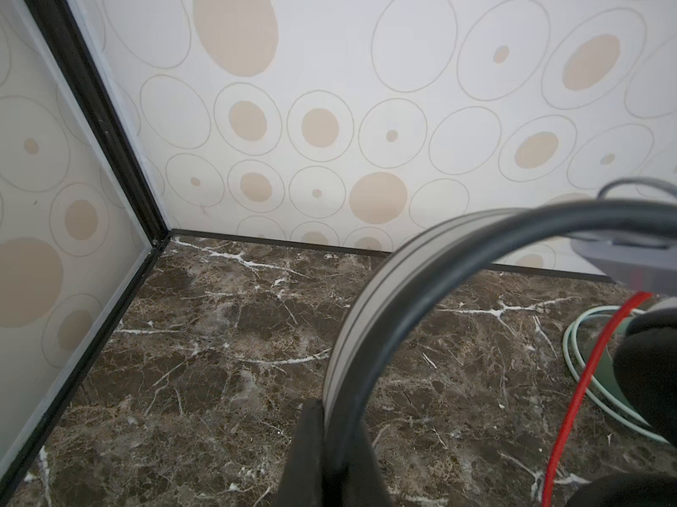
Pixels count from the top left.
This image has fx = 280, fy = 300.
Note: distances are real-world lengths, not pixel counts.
As the crow flies, the point at (556, 334) to the point at (166, 445) is 58.9cm.
Going straight from the point at (186, 111) to the point at (265, 112) covers 12.1cm.
Looking through the camera, the point at (186, 111) is about 42.3cm away.
The camera is separated from the point at (556, 334) by 48.2cm.
The point at (166, 445) has a depth from the camera of 32.8cm.
The distance from the point at (238, 35) to the point at (462, 21) is 27.5cm.
Seen from the camera, the point at (526, 476) lies at a depth of 34.8cm.
